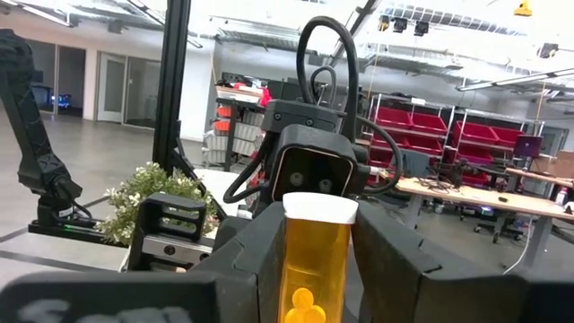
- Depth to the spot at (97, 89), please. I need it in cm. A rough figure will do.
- roughly 504 centimetres
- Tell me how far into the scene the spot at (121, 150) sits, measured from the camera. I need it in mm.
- roughly 4280 millimetres
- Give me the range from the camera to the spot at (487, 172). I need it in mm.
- roughly 3522 millimetres
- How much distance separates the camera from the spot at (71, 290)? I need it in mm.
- roughly 35 millimetres
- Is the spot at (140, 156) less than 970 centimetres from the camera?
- yes
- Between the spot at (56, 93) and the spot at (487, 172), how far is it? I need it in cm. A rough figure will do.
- roughly 678 centimetres
